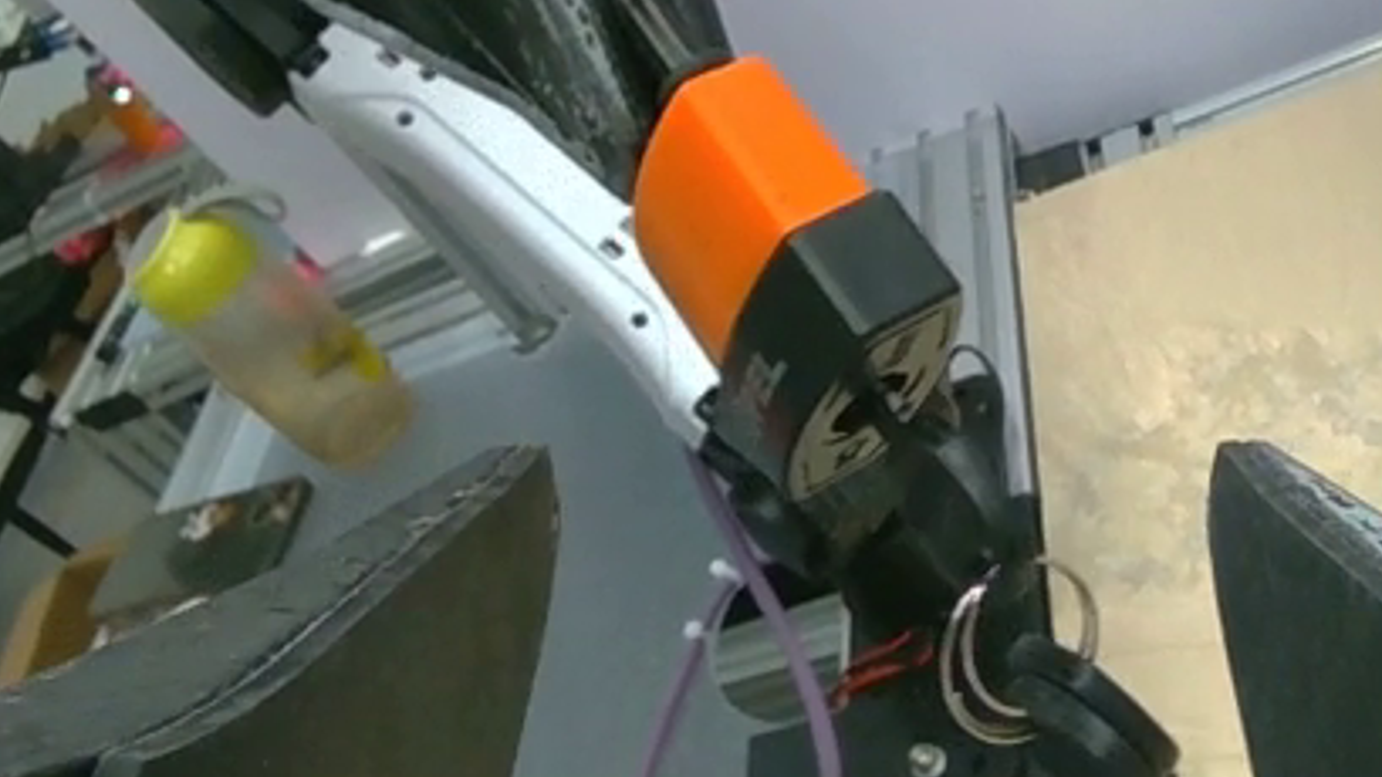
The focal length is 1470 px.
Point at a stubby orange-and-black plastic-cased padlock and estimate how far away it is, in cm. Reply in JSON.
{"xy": [788, 255], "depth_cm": 16.4}
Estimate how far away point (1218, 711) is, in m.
0.515
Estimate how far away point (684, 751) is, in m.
0.603
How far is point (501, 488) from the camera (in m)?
0.126
